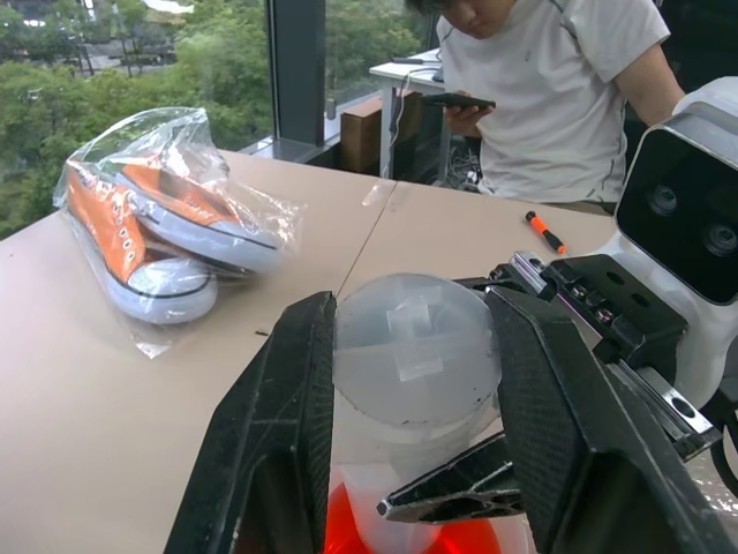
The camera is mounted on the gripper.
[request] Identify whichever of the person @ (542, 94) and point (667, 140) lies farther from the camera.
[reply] the person @ (542, 94)
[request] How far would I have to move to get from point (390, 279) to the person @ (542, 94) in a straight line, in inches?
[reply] 36.5 in
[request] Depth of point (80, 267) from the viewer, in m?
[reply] 0.452 m
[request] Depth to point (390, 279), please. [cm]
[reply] 11.6 cm
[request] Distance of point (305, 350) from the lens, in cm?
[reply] 7.4 cm
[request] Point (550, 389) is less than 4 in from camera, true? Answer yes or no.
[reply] yes
